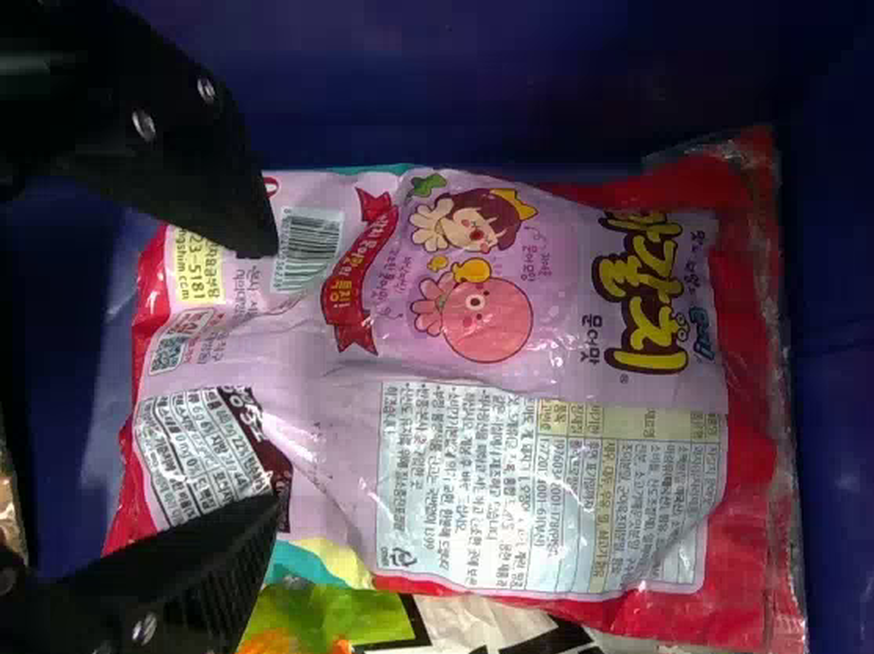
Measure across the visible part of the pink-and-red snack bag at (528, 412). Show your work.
True size ≈ 21.5 cm
Opposite edges: (120, 439), (786, 396)
Size in pixels = sqrt((786 - 120)^2 + (439 - 396)^2) = 667 px
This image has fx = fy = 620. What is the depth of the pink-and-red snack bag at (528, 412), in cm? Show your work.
Distance from the camera = focal length * true size / size in pixels = 620 * 21.5 / 667 = 20.0 cm
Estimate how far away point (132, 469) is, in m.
0.187
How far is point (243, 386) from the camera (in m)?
0.182
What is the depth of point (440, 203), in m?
0.205
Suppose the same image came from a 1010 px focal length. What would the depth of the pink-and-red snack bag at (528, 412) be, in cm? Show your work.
Distance from the camera = focal length * true size / size in pixels = 1010 * 21.5 / 667 = 32.6 cm
